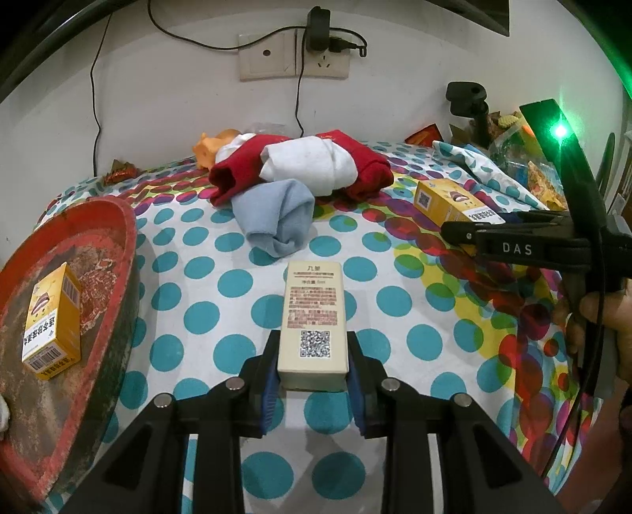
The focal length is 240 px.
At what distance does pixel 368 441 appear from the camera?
9.3 centimetres

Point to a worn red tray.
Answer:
(123,253)

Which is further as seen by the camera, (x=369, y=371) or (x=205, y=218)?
(x=205, y=218)

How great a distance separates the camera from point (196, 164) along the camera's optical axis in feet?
1.003

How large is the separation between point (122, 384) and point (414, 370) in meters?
0.171

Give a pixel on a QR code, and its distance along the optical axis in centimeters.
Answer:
(315,344), 9.9 centimeters

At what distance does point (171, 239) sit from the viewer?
189 mm

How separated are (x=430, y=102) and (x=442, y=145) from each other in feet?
0.409

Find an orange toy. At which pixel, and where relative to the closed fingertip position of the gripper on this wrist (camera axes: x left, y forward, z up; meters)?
(209, 144), offset (0.128, 0.125, 0.195)

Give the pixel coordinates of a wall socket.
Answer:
[292,55]

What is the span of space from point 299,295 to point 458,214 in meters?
0.161

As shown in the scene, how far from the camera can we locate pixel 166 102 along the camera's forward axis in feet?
0.832

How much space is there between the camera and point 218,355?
0.398ft

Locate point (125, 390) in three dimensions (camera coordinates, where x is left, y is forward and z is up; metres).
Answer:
(0.109, 0.098, -0.069)

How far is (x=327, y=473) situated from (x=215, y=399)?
0.213 feet

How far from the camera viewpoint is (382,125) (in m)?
0.368

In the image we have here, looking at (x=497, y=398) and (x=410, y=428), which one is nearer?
(x=410, y=428)

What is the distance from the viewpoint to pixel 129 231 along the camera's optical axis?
0.445 feet

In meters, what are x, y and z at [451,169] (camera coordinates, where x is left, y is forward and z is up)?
(-0.223, 0.317, 0.166)

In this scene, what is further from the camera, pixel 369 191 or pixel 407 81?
pixel 407 81

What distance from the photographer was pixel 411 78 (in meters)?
0.301
